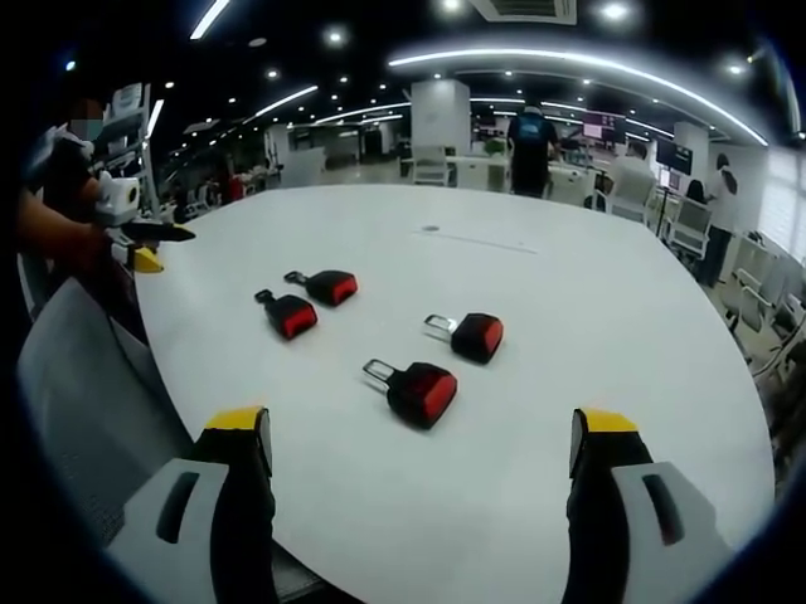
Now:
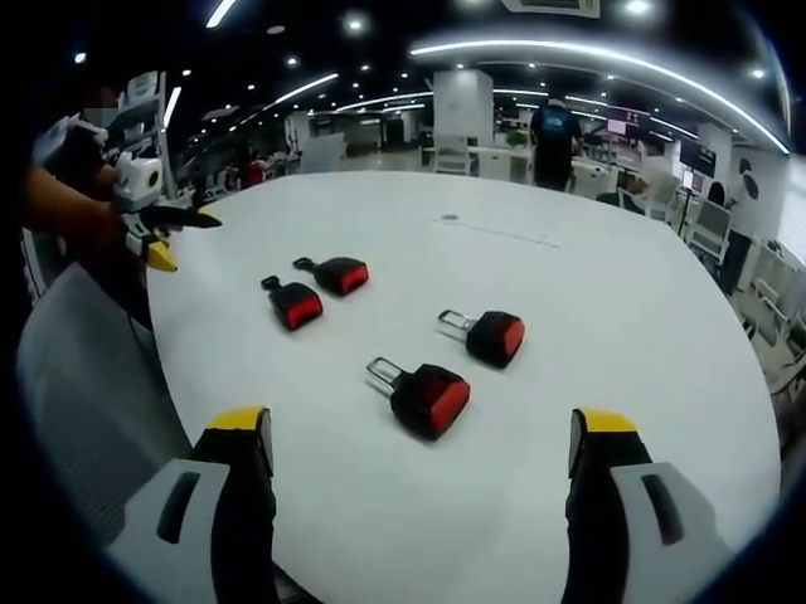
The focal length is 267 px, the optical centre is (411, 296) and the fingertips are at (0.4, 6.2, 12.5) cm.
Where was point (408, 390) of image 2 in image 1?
[402, 386]
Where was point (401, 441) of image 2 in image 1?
[397, 432]
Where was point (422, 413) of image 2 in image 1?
[417, 404]
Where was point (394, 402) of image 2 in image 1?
[390, 397]
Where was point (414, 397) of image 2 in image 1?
[409, 391]
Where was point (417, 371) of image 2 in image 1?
[408, 369]
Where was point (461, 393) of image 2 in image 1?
[450, 386]
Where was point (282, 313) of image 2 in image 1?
[279, 324]
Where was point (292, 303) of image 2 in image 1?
[288, 314]
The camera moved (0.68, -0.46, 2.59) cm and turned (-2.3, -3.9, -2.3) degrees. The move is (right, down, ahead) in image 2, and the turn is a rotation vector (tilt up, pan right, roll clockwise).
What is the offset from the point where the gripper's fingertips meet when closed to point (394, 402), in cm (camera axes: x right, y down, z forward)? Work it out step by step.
Match in image 1: (390, 397)
Lens distortion: small
Without the rotation = (390, 397) rotated by (2.3, 3.9, 2.3) degrees = (405, 384)
Parallax in y = 384 - 402 = -18 px
Pixels from centre = 384 - 296 = 88 px
Depth = (focal length · move down - pixels from centre · move ahead) / parallax = (267 · (-0.46) - 88 · 2.59) / (-18) = (-122.82 - 227.92) / (-18) = -350.74 / (-18) = 19.5 cm
Right of the camera ≈ -1.3 cm
Down from the camera ≈ 8.2 cm
From the fingertips = (right, down, depth) - fingertips = (-1.3, 8.2, 19.5) - (0.4, 6.2, 12.5) = (-1.7, 2.0, 7.0) cm
Would the fingertips close on that exact spot? no
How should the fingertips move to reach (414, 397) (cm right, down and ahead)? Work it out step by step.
Match in image 1: (409, 391)
Lens distortion: small
Without the rotation = (409, 391) rotated by (2.3, 3.9, 2.3) degrees = (424, 379)
Parallax in y = 379 - 397 = -18 px
Pixels from centre = 379 - 296 = 83 px
Depth = (focal length · move down - pixels from centre · move ahead) / parallax = (267 · (-0.46) - 83 · 2.59) / (-18) = (-122.82 - 214.97) / (-18) = -337.79 / (-18) = 18.8 cm
Right of the camera ≈ 0.3 cm
Down from the camera ≈ 7.5 cm
From the fingertips = (right, down, depth) - fingertips = (0.3, 7.5, 18.8) - (0.4, 6.2, 12.5) = (-0.1, 1.3, 6.3) cm
Would the fingertips close on that exact spot? no
